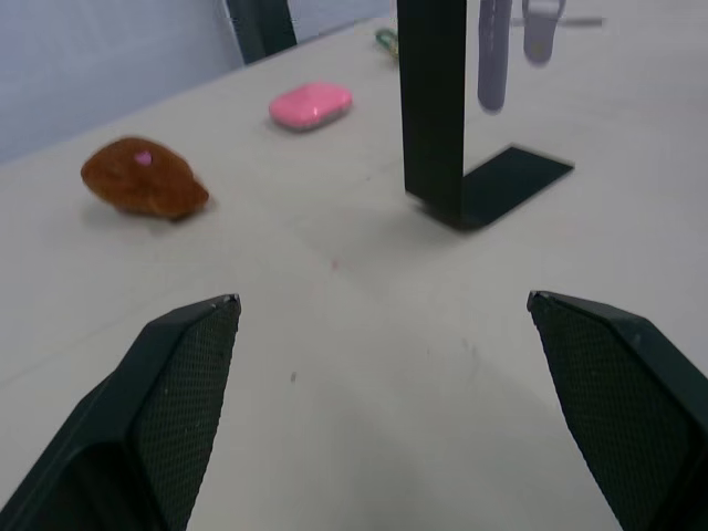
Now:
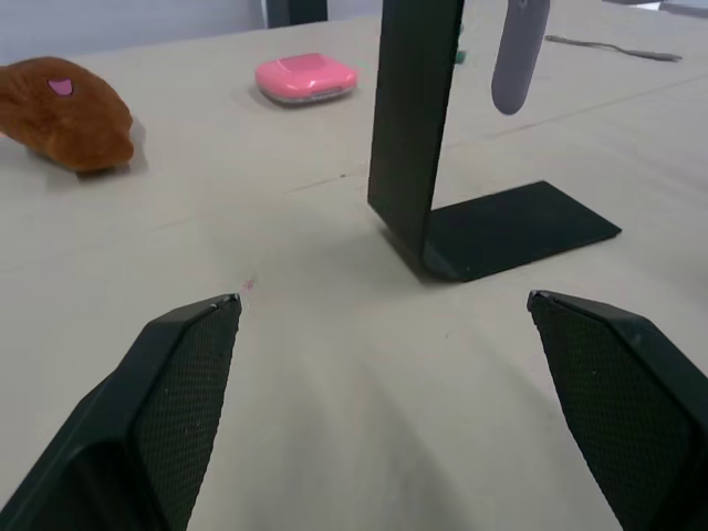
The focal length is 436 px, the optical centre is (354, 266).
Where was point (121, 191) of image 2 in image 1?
[207, 226]
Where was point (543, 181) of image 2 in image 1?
[512, 147]
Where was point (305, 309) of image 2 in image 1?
[381, 270]
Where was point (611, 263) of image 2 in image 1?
[575, 194]
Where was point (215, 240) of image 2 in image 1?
[297, 242]
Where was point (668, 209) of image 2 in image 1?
[609, 147]
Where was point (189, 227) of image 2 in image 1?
[273, 238]
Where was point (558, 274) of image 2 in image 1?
[541, 210]
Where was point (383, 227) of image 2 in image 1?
[417, 205]
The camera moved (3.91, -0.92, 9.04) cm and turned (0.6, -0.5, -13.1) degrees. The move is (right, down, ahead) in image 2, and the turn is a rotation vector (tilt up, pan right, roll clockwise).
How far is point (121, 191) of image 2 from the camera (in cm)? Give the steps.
In image 1: (207, 226)
Lens distortion: small
Corrected for the turn = (207, 226) rotated by (-0.6, 0.5, 13.1) degrees = (224, 199)
Parallax in x = 224 - 121 = 103 px
Pixels from centre = 224 - 354 = -130 px
Depth = (focal length * move right - pixels from centre * move ahead) / parallax = (436 * 3.91 - (-130) * 9.04) / 103 = (1704.76 - (-1175.2)) / 103 = 2879.96 / 103 = 28.0 cm
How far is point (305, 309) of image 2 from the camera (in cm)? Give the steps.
In image 1: (381, 270)
Lens distortion: small
Corrected for the turn = (381, 270) rotated by (-0.6, 0.5, 13.1) degrees = (383, 281)
Parallax in x = 383 - 305 = 78 px
Pixels from centre = 383 - 354 = 29 px
Depth = (focal length * move right - pixels from centre * move ahead) / parallax = (436 * 3.91 - 29 * 9.04) / 78 = (1704.76 - 262.16) / 78 = 1442.6 / 78 = 18.5 cm
